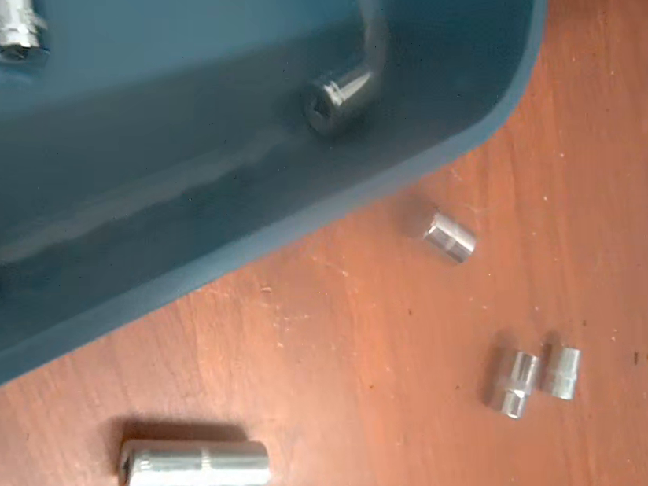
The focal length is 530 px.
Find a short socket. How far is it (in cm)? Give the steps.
Location: (523, 370)
Opposite edges: (506, 416), (529, 353)
Size in pixels = √((529 − 506)² + (416 − 353)²) = 67 px
Physical size ≈ 2.9 cm
Depth = focal length × physical size / size in pixels = 530 × 2.9 / 67 = 22.9 cm
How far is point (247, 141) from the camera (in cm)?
18.0
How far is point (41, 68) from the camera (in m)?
0.151
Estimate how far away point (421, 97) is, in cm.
17.9
